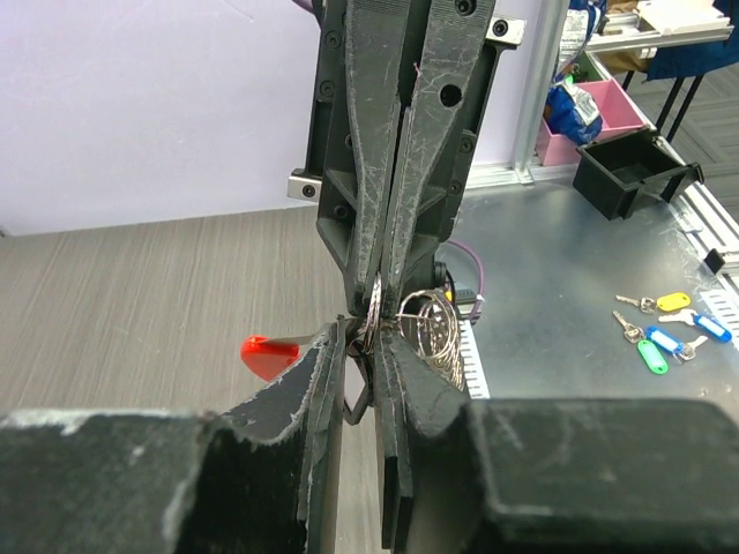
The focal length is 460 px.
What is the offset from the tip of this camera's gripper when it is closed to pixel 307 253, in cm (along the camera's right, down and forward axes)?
(-10.2, -6.2, 61.2)

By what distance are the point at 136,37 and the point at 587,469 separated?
2.531 feet

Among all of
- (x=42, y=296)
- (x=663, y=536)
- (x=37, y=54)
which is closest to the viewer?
(x=663, y=536)

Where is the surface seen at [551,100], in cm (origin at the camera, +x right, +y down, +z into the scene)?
(31.5, -31.1, 78.4)

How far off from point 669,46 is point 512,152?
646 mm

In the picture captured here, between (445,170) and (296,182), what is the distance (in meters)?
0.068

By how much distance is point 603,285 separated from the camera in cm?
67.1

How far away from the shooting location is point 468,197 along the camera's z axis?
2.661 ft

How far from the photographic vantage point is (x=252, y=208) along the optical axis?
874mm

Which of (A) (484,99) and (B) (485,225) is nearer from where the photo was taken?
(A) (484,99)

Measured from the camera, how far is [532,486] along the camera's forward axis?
31mm

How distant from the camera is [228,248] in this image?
0.780 m

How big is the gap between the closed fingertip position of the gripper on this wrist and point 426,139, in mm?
69

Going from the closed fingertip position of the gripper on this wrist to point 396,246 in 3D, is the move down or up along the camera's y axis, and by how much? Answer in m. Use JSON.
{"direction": "up", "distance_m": 0.028}

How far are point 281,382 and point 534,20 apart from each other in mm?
743

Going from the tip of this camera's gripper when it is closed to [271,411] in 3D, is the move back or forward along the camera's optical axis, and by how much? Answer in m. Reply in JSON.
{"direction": "back", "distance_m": 0.072}

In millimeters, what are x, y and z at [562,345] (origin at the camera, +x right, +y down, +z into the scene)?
(262, 90, 614)

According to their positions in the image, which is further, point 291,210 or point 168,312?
point 291,210

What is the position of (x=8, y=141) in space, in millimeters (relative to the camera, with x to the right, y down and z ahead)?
(-589, -224, 729)

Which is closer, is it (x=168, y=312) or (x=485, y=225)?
(x=168, y=312)

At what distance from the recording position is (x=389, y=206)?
14.5 centimetres

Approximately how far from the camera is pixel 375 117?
0.504 ft

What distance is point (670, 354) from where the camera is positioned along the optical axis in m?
0.592

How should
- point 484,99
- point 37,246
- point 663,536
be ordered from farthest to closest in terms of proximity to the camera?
point 37,246
point 484,99
point 663,536

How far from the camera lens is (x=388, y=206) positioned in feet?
0.478

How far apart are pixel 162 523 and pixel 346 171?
0.544ft

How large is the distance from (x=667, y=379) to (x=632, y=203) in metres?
0.291
